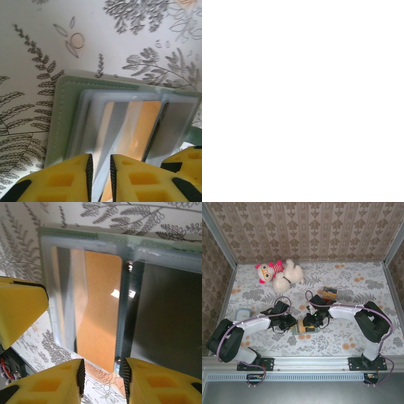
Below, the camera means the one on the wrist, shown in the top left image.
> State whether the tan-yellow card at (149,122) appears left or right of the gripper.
right
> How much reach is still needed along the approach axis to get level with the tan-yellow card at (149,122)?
3.6 centimetres
